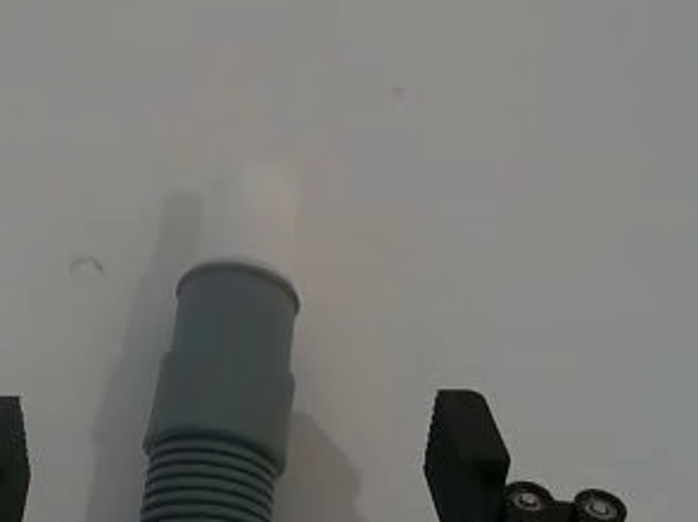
the surface at x=46, y=402 z-depth ... 19.4 centimetres
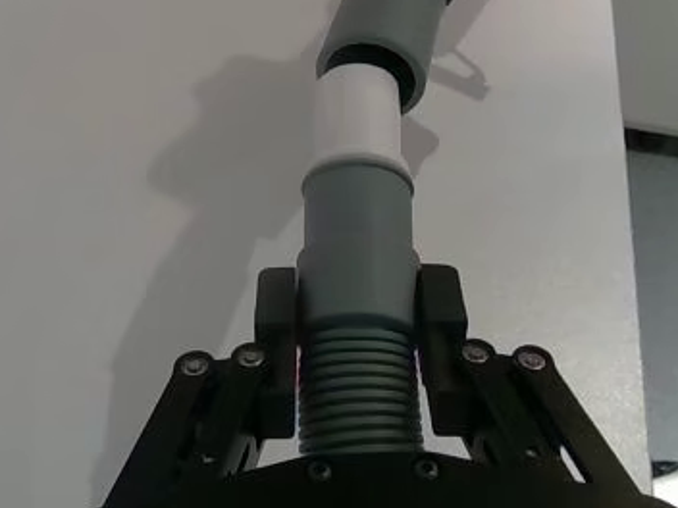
the surface at x=218, y=204 z-depth ... 29.1 centimetres
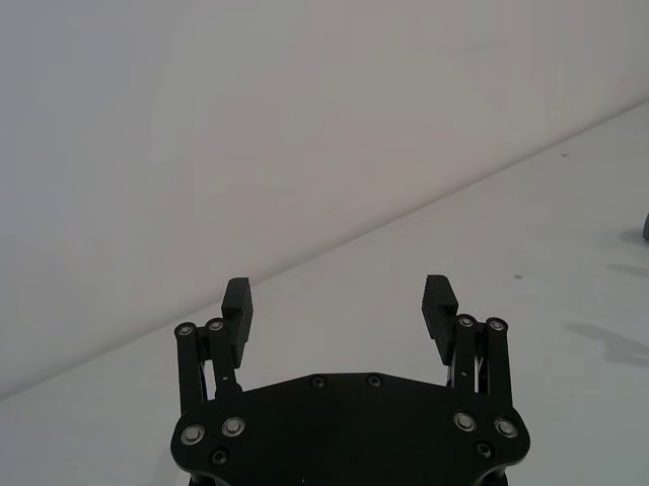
the surface at x=410, y=128 z-depth ... 43.1 centimetres
